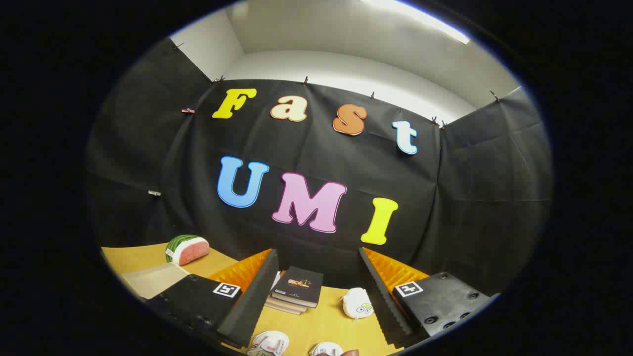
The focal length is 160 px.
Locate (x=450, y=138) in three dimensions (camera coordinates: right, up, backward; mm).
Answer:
(938, 383, -855)

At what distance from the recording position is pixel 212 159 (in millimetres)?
847

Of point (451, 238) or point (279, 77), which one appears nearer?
point (451, 238)

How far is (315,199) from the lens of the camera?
85.3cm

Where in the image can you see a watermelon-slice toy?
[187,249]

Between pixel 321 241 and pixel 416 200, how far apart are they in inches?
24.69

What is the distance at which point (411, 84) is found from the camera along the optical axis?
1106 mm

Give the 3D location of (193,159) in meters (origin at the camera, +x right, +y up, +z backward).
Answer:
(-0.848, 0.188, -0.821)

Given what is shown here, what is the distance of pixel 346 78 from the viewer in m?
1.08

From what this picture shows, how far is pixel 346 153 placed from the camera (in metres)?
0.89

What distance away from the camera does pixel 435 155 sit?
90.7cm

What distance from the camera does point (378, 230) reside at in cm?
84.7

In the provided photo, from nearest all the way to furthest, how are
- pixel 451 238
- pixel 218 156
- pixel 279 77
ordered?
1. pixel 451 238
2. pixel 218 156
3. pixel 279 77

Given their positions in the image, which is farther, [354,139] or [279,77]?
[279,77]

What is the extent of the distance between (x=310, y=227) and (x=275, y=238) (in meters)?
0.21

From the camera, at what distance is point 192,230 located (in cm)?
76.4

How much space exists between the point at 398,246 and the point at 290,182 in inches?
30.57

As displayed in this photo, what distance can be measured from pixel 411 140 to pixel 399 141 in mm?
104

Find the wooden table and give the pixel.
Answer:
(326, 322)
